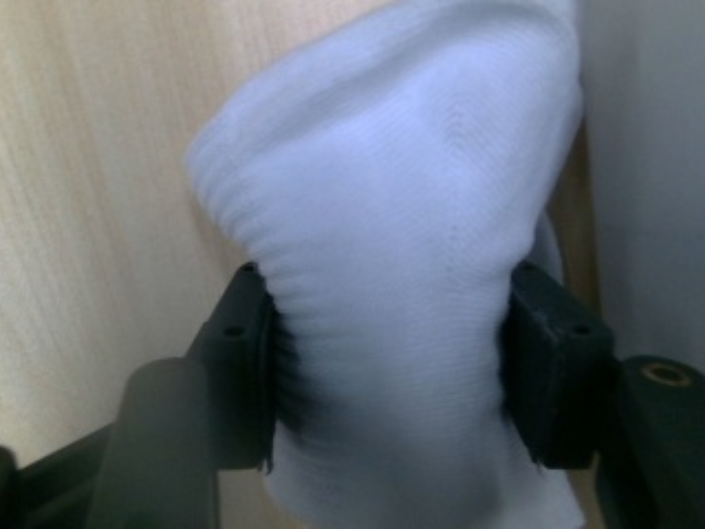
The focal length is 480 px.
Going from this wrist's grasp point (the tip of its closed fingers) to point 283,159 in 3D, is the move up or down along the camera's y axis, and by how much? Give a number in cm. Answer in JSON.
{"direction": "up", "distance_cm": 2.3}

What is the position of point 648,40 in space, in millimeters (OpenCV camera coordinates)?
(56, -43, 92)

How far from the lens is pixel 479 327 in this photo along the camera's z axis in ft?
0.278

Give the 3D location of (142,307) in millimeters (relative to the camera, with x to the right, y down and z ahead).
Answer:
(-47, 10, 106)

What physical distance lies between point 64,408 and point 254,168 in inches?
2.92

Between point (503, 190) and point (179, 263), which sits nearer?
point (503, 190)

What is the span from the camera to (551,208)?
0.120 metres

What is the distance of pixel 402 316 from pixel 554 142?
1.65 inches

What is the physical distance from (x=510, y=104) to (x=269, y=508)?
90mm

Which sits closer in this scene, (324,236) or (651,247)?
(324,236)

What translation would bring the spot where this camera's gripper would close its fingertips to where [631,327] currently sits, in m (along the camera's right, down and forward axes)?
(0.059, 0.008, 0.001)

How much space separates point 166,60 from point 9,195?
1.71 inches

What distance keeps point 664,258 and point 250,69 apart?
0.095 metres

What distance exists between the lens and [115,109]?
0.099 m

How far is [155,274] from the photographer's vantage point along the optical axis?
0.105 meters

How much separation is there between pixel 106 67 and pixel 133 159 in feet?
0.063

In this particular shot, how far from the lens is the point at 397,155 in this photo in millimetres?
78

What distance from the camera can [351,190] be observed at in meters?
0.078

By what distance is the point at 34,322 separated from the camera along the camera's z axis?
103 mm

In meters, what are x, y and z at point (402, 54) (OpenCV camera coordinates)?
(0.008, -0.035, 0.080)

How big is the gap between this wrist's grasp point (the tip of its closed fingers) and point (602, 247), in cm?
5.7

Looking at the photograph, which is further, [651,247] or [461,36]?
[651,247]

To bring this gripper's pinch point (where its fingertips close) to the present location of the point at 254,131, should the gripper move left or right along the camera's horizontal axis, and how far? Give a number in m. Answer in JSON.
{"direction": "left", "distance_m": 0.023}

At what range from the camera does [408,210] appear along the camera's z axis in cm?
7.9

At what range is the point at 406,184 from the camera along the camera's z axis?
79 millimetres
